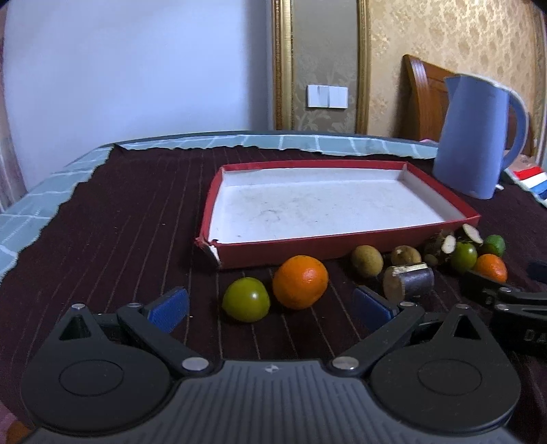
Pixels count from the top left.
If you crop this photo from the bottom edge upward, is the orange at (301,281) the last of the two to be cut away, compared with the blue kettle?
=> No.
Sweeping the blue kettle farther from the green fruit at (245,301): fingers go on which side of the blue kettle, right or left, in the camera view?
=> Left.
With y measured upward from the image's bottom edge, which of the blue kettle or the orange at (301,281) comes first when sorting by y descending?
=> The blue kettle.
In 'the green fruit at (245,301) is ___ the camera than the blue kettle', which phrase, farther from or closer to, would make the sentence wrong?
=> Farther from.
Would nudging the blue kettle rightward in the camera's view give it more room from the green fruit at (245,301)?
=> Yes.
